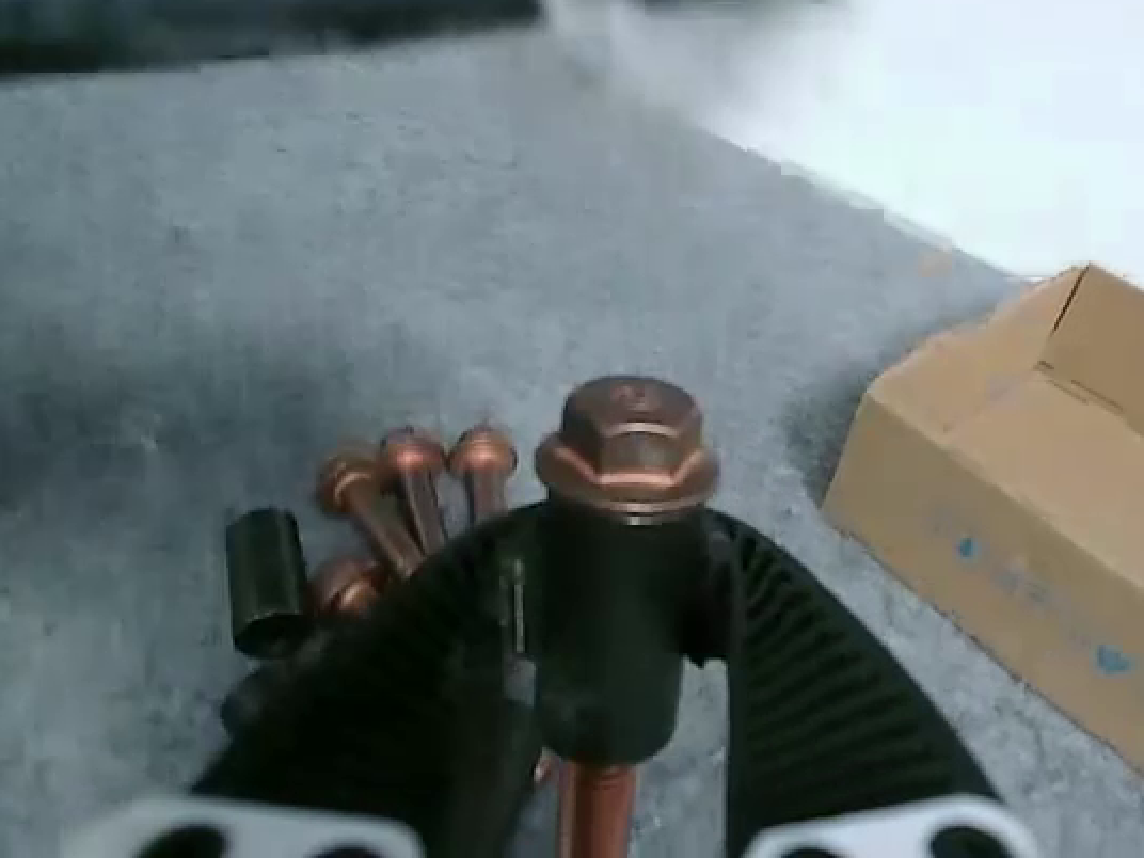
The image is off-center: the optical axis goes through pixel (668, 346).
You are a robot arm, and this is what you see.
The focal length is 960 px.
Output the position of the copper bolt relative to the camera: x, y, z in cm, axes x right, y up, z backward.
(-0.4, -1.0, -9.8)

